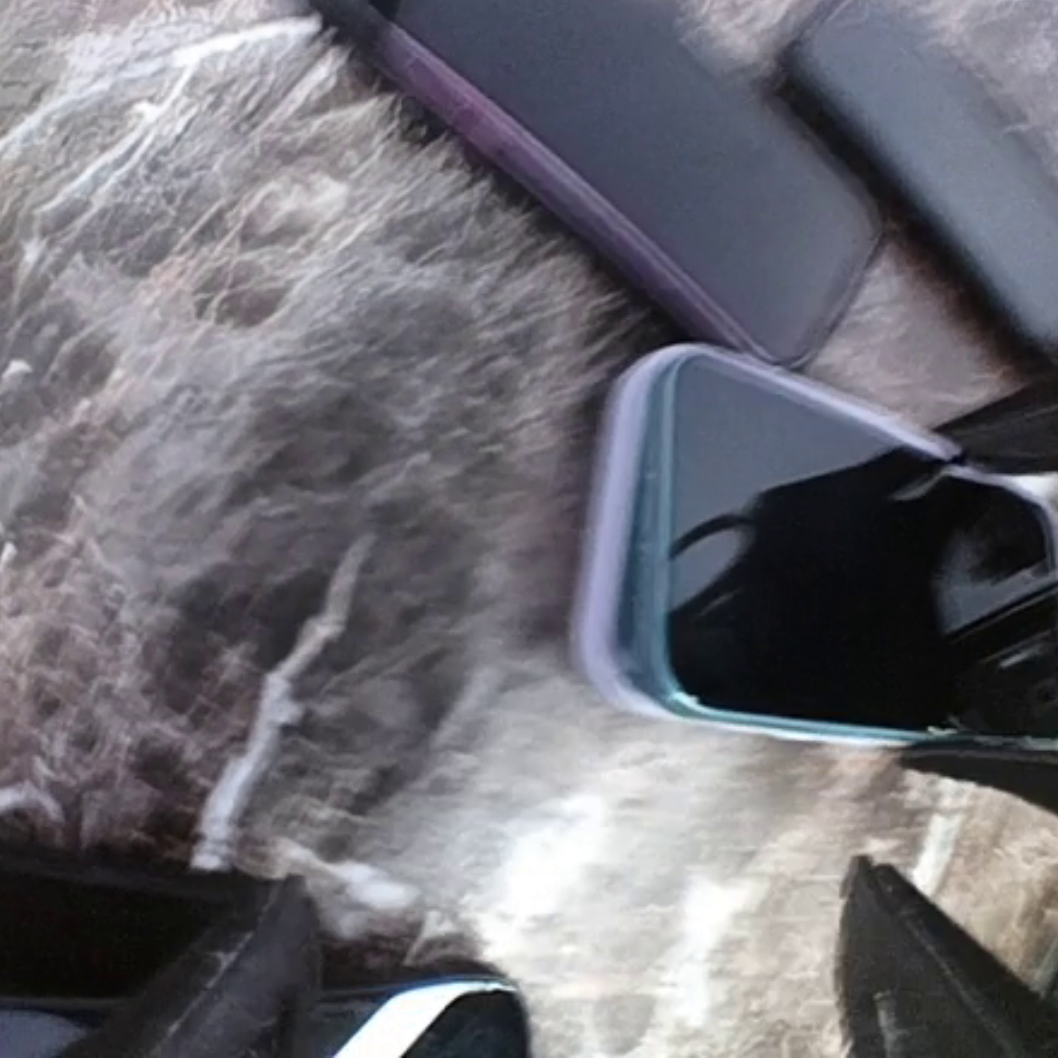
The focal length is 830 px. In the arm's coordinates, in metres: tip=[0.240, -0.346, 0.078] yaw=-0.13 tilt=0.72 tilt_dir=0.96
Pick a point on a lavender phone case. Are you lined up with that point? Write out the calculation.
Lavender phone case: pixel (599, 535)
Going straight down, the gripper lands at: (453, 828)
Error right in the picture ≈ 0.024 m
Error up in the picture ≈ 0.057 m
Picture right, in the arm's axes = (cos(yaw), sin(yaw)) = (cos(-0.13), sin(-0.13)) = (0.992, -0.130)
Picture up, in the arm's axes = (-sin(yaw), cos(yaw)) = (0.130, 0.992)
Move = error right × picture right + error up × picture up = 0.024 × (0.992, -0.130) + 0.057 × (0.130, 0.992) = (0.031, 0.053) m
Target = tip + move = (0.240, -0.346) + (0.031, 0.053) = (0.271, -0.293) m
Distance to move = √(0.031² + 0.053²) = 0.061 m
Lined up (within 0.02 m)? 0.061 ≥ 0.02, so no
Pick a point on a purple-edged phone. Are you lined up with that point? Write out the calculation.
Purple-edged phone: pixel (604, 119)
Going straight down, the gripper lands at: (453, 828)
Error right in the picture ≈ 0.027 m
Error up in the picture ≈ 0.150 m
Picture right, in the arm's axes = (cos(yaw), sin(yaw)) = (cos(-0.13), sin(-0.13)) = (0.992, -0.130)
Picture up, in the arm's axes = (-sin(yaw), cos(yaw)) = (0.130, 0.992)
Move = error right × picture right + error up × picture up = 0.027 × (0.992, -0.130) + 0.150 × (0.130, 0.992) = (0.046, 0.145) m
Target = tip + move = (0.240, -0.346) + (0.046, 0.145) = (0.286, -0.201) m
Distance to move = √(0.046² + 0.145²) = 0.152 m
Lined up (within 0.02 m)? 0.152 ≥ 0.02, so no
